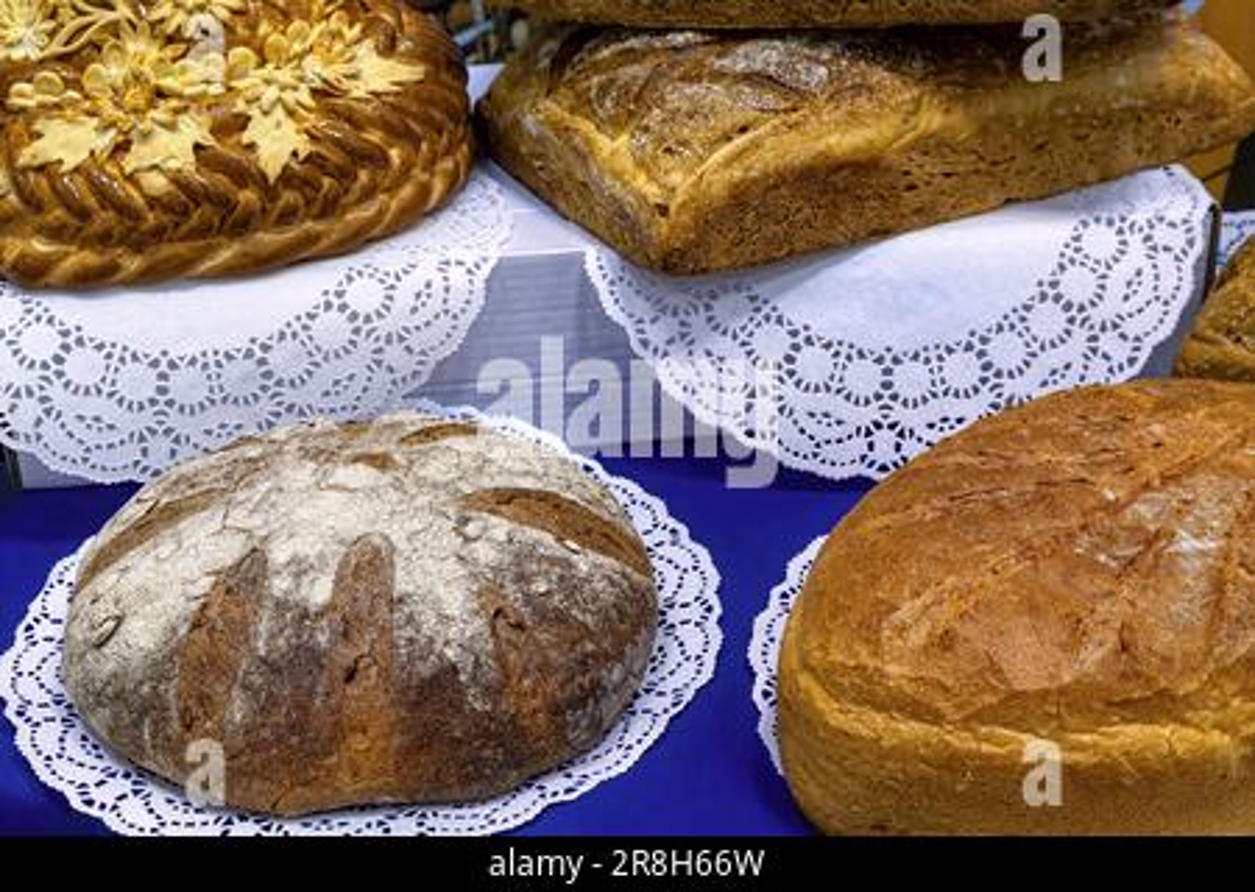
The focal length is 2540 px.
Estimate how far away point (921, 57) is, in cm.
124.7
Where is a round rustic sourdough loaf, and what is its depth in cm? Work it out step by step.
Position in the image: (361, 617)
Opposite edges: (71, 639), (656, 600)
Apparent size = √((656 - 71)² + (639 - 600)²) = 586 px
Actual size ≈ 24.8 cm
Depth = focal length · actual size / apparent size = 2540 · 24.8 / 586 = 107.5 cm
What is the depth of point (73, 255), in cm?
122.8
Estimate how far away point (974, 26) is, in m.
1.262
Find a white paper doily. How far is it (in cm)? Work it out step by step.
Position in the image: (918, 324)
Opposite edges: (662, 380), (1197, 263)
Apparent size = √((1197 - 662)² + (380 - 263)²) = 548 px
Actual size ≈ 27.4 cm
Depth = focal length · actual size / apparent size = 2540 · 27.4 / 548 = 127.0 cm
